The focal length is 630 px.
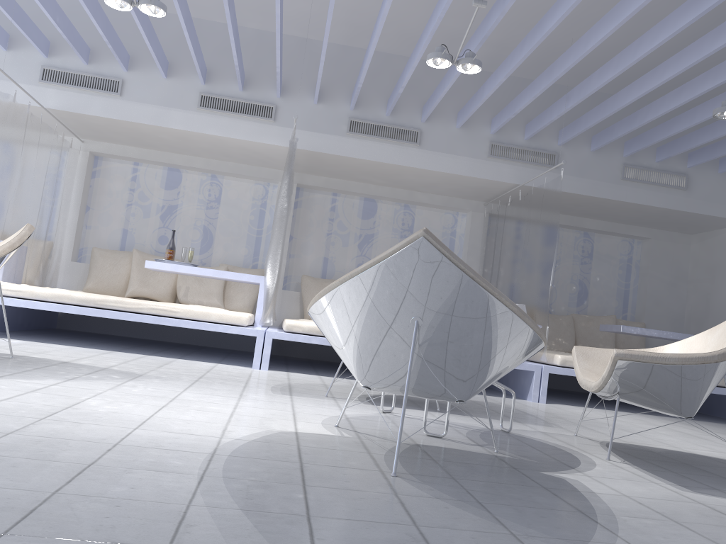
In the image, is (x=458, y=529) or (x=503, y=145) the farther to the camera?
(x=503, y=145)

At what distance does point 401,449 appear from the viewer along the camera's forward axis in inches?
90.5

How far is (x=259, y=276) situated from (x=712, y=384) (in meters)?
3.80

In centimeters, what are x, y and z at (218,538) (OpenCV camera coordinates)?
(-27, 50, 118)

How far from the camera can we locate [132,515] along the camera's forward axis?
1243mm

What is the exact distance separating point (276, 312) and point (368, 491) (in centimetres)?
522

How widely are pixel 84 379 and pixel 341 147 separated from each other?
358 cm

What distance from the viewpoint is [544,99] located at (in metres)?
6.28

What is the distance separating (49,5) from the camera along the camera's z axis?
15.6 feet

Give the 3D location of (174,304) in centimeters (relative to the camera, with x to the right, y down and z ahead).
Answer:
(-153, 26, 509)

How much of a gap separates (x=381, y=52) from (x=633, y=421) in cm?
398

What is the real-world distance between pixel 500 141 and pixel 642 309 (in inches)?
113

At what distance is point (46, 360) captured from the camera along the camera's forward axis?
3579 millimetres

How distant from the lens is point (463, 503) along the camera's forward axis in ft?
5.44

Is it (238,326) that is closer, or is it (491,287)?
(491,287)

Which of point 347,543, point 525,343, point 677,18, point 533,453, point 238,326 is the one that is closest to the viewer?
point 347,543

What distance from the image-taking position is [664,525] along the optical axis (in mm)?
1700

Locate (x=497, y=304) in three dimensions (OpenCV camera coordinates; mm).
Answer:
(430, 106, 2013)

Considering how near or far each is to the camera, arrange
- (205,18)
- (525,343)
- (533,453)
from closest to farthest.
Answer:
(525,343)
(533,453)
(205,18)

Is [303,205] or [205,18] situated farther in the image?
[303,205]

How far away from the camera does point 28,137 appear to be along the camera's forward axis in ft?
17.4

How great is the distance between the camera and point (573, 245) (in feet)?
24.6

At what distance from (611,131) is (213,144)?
12.6ft
